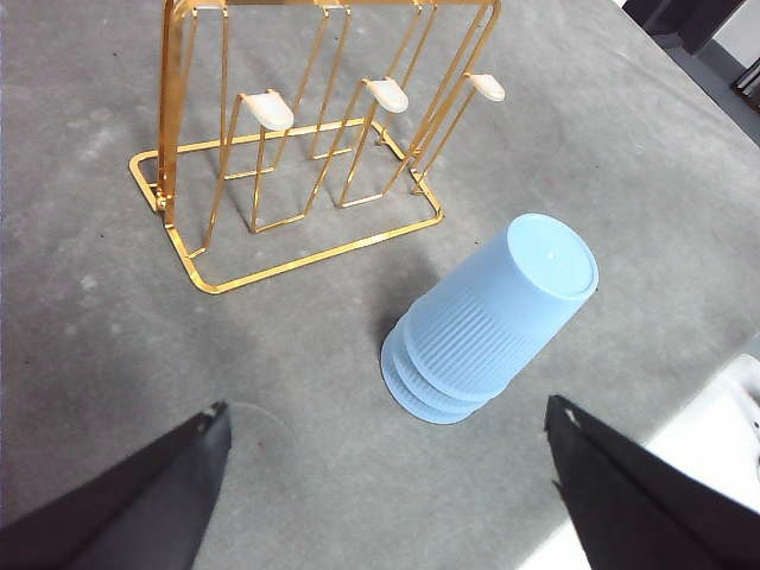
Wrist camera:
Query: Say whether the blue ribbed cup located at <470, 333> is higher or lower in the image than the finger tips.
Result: Higher.
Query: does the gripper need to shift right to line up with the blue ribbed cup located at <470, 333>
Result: Yes.
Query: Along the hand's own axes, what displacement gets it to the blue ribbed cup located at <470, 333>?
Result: Right by 0.045 m, down by 0.060 m, forward by 0.168 m.
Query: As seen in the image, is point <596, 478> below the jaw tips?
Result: Yes.
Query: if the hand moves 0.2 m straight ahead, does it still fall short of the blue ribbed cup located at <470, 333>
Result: No.
